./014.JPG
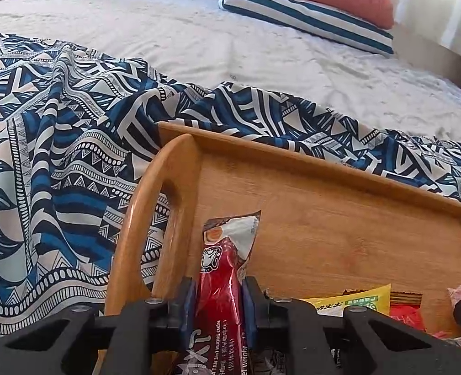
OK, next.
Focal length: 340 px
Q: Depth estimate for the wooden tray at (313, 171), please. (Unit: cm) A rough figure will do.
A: 30 centimetres.
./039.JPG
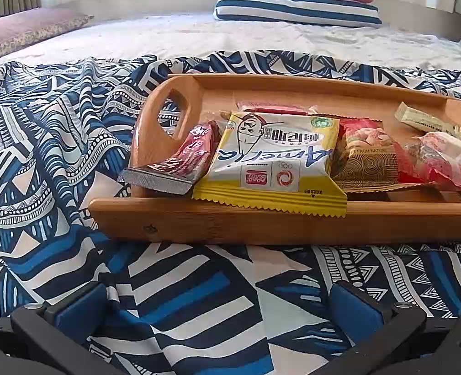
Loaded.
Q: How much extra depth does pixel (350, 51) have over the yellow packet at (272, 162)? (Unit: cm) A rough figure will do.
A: 53 centimetres.
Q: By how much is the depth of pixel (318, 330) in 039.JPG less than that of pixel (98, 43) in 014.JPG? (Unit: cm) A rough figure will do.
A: 38 centimetres.
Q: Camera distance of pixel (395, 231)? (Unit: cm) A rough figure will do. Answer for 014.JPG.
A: 27 centimetres.
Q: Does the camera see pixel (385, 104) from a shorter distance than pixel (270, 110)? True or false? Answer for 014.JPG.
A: False.
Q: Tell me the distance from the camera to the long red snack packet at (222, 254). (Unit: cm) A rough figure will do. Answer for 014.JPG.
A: 15 centimetres.
